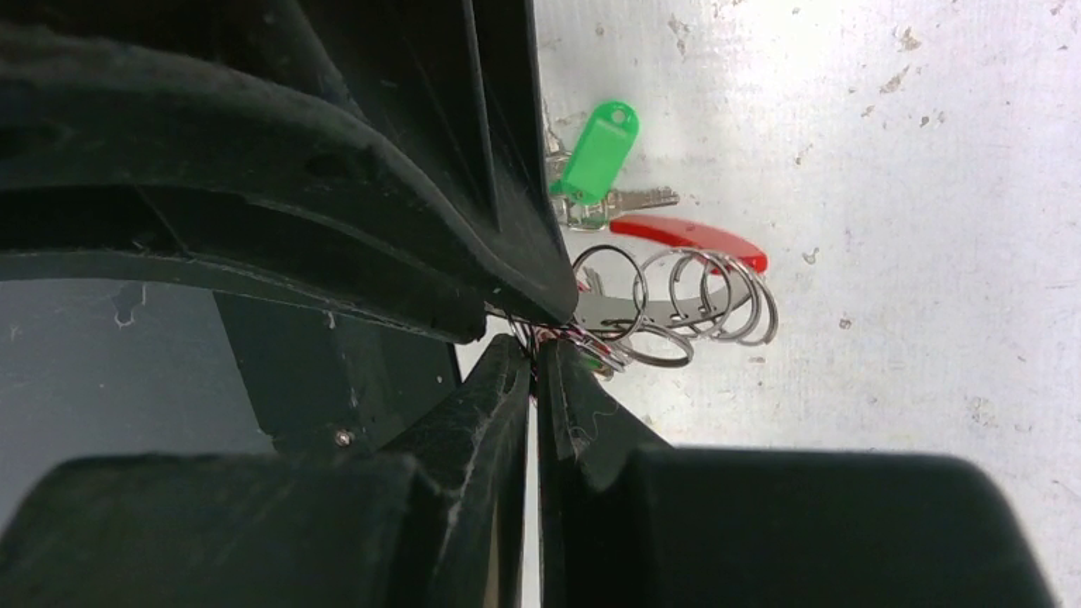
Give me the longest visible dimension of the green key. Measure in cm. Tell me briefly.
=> Along its longest axis, the green key measures 4.7cm.
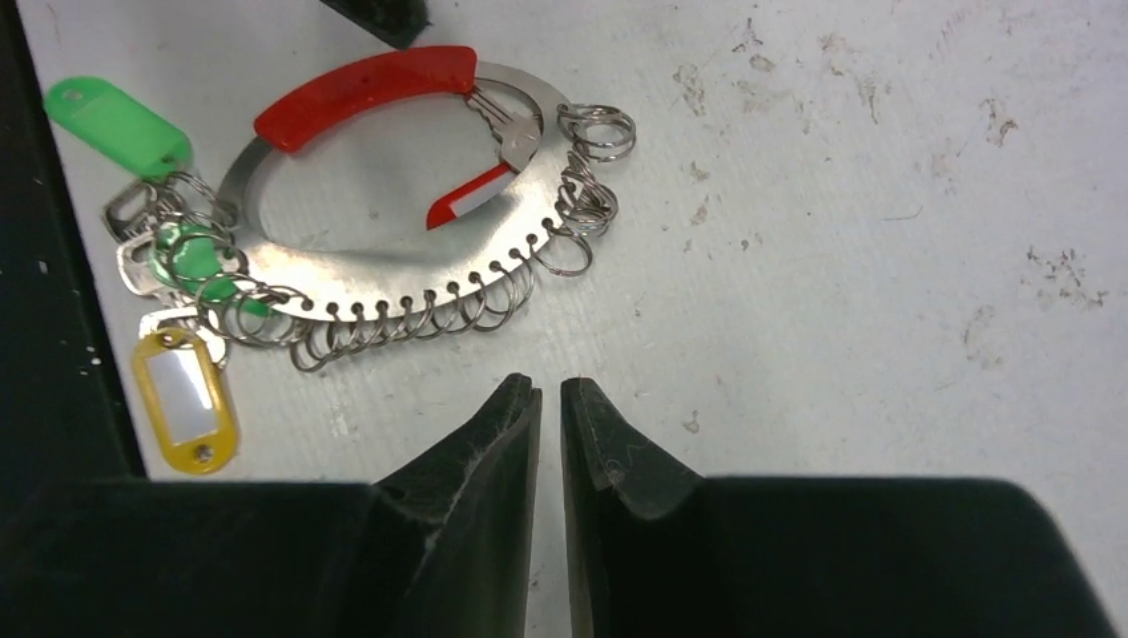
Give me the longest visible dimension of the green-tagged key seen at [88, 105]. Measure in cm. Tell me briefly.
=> Along its longest axis, the green-tagged key seen at [88, 105] measures 5.3cm.
